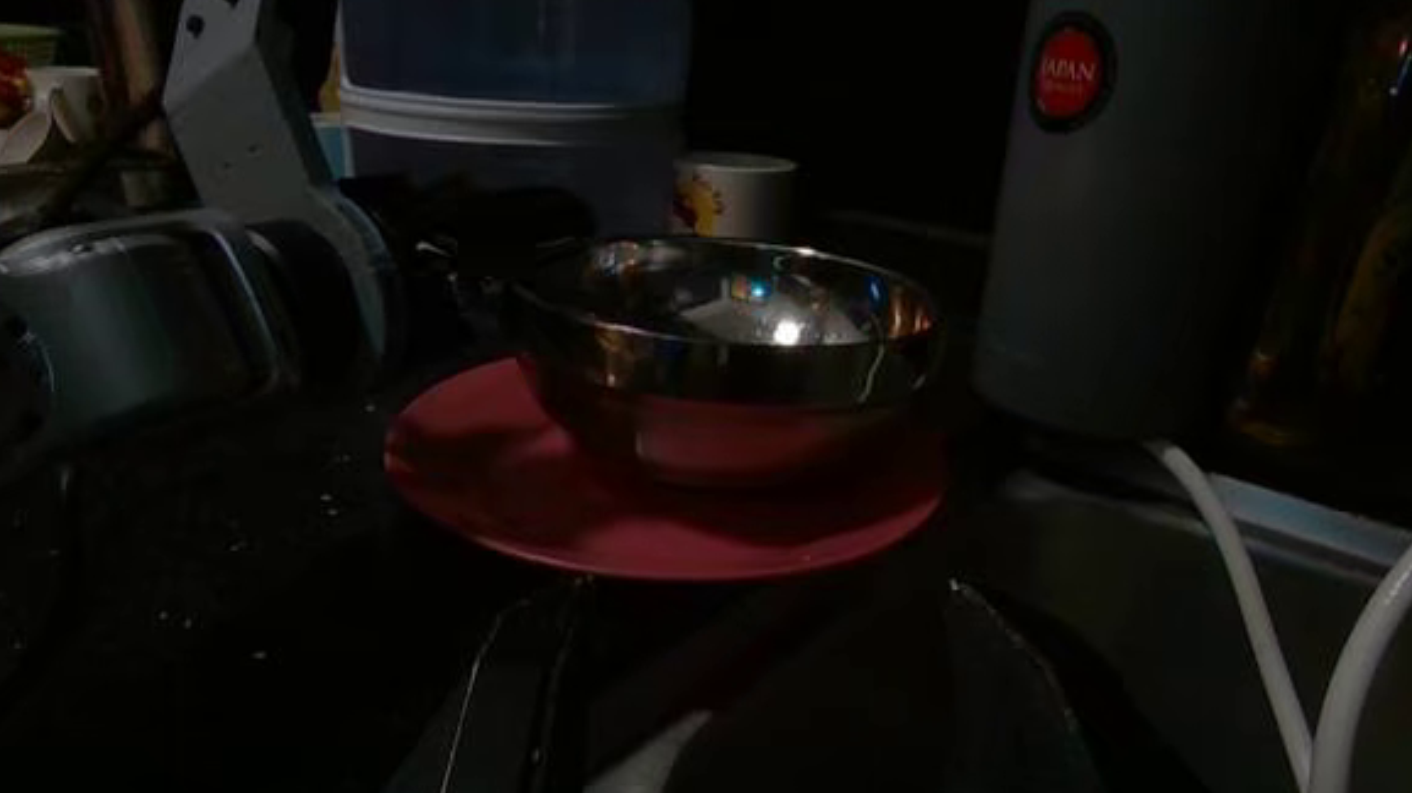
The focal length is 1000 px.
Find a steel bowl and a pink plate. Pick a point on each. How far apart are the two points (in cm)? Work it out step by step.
Steel bowl: at (625, 336), depth ~ 30.6 cm
Pink plate: at (478, 458), depth ~ 36.9 cm
Difference in the image plane ~ 7.0 cm
Depth difference = 36.9 - 30.6 = 6.3 cm
Distance = sqrt(difference in the image plane**2 + depth difference**2) = sqrt(7.0**2 + 6.3**2) = 9.4 cm
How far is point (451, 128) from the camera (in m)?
0.550
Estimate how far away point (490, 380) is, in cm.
43.0
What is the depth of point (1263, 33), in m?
0.379
